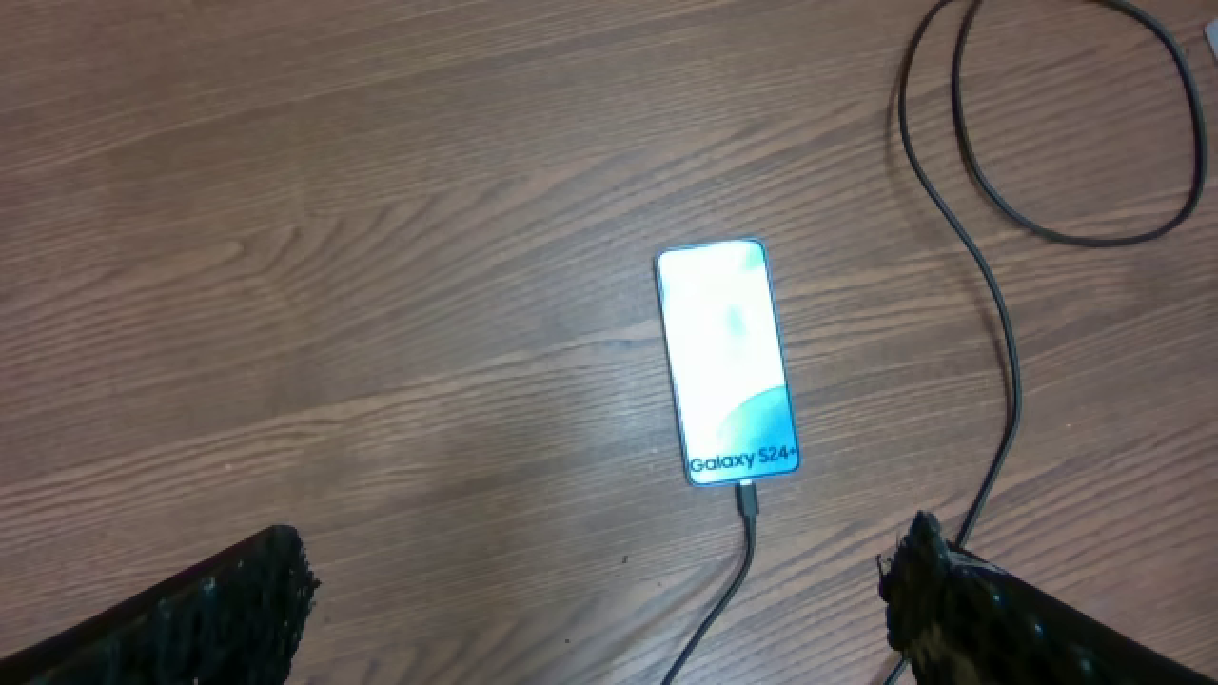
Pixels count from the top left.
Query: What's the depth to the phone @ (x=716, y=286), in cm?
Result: ~41.3 centimeters
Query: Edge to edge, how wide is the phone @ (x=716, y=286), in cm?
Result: ~7.3 centimeters
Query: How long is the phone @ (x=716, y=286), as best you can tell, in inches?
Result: ~6.2 inches
